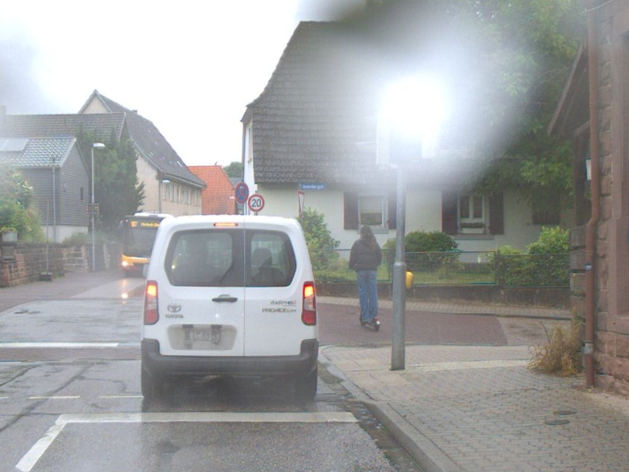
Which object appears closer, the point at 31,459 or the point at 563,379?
the point at 31,459

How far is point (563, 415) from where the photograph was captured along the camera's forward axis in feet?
28.3

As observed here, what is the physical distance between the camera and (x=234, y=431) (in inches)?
356

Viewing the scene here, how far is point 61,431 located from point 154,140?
2830 mm

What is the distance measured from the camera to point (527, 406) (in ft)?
30.1

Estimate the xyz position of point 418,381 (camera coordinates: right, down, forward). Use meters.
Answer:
(1.14, 1.53, 11.49)

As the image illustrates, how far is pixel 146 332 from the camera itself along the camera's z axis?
9.98 metres

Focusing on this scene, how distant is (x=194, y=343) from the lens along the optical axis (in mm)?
9948

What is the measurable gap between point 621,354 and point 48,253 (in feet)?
114

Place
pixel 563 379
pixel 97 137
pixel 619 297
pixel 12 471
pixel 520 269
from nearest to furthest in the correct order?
pixel 12 471 → pixel 619 297 → pixel 563 379 → pixel 520 269 → pixel 97 137

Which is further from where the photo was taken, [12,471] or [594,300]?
[594,300]

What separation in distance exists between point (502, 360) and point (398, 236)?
2388 centimetres

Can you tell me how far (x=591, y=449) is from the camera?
722 cm

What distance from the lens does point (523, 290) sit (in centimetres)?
2612

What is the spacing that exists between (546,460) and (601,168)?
4022mm

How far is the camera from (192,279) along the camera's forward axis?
995 centimetres

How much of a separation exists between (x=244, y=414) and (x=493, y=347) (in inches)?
277

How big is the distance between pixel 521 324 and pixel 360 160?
9.35m

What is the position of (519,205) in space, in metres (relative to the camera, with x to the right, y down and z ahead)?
(7.30, -1.05, 37.37)

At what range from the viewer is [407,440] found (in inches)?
322

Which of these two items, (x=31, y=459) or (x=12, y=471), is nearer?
(x=12, y=471)

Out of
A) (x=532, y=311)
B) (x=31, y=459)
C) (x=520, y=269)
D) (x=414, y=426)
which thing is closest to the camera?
(x=31, y=459)

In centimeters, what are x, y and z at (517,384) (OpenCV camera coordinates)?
(205, 143, 1057)
